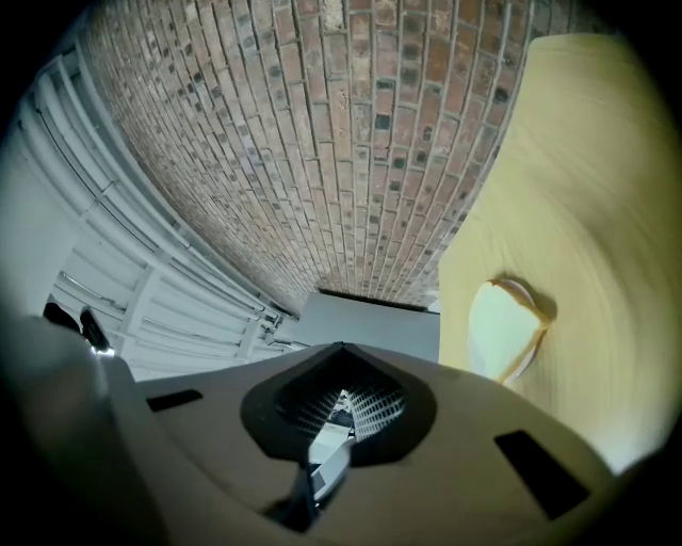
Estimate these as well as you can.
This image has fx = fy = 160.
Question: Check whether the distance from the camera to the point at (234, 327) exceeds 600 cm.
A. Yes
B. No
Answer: B

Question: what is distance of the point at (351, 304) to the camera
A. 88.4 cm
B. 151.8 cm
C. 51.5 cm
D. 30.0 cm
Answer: B

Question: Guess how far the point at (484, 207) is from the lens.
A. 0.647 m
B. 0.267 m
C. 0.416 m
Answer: B

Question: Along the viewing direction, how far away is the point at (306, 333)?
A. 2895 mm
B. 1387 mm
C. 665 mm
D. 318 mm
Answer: B

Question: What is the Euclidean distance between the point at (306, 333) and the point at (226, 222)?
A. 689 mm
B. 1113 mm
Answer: B

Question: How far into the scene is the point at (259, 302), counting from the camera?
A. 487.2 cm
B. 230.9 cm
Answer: B

